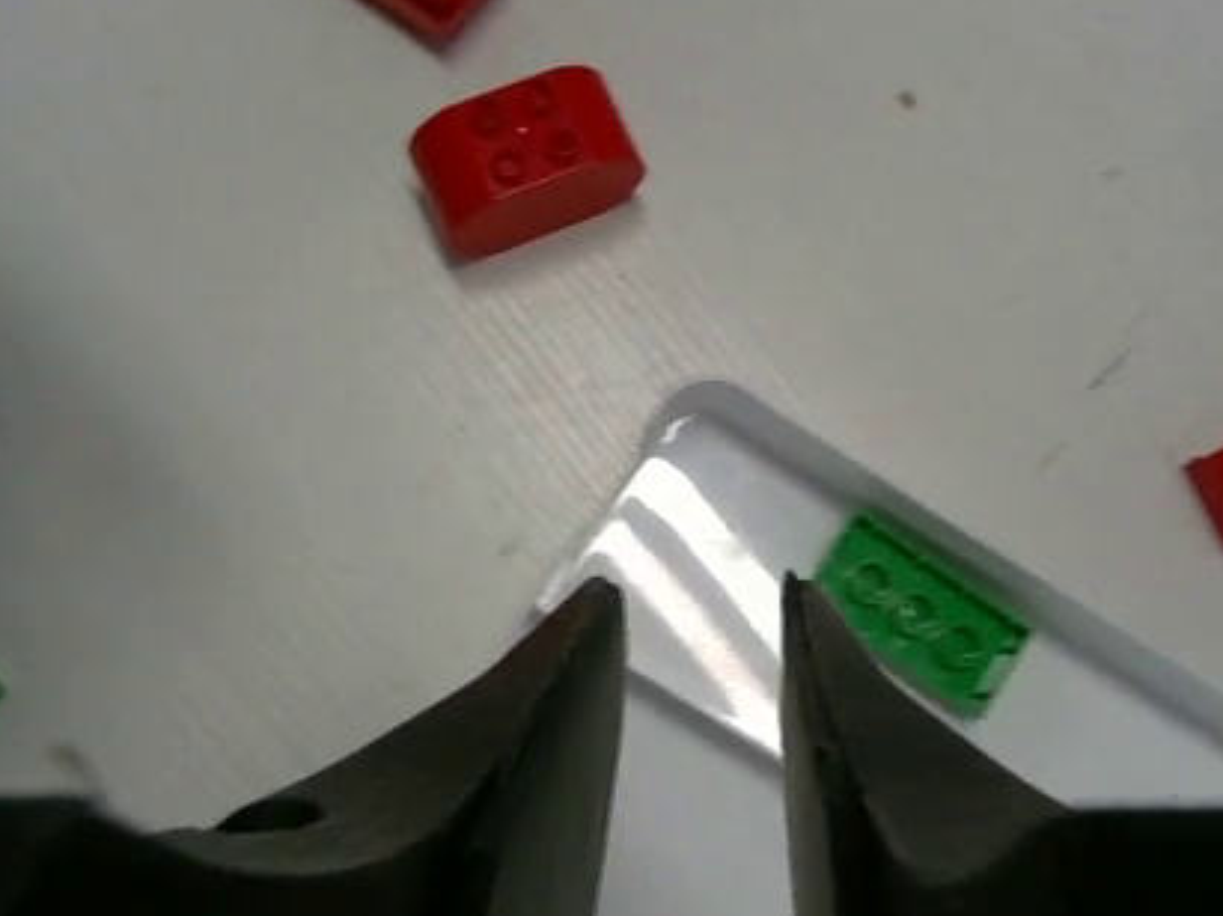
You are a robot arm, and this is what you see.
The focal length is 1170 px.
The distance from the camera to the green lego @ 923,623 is 34.5 cm.
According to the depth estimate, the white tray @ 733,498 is 35.3 cm from the camera.
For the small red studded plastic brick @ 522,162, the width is 5.7 cm.
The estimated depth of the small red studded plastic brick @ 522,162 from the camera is 32.5 cm.
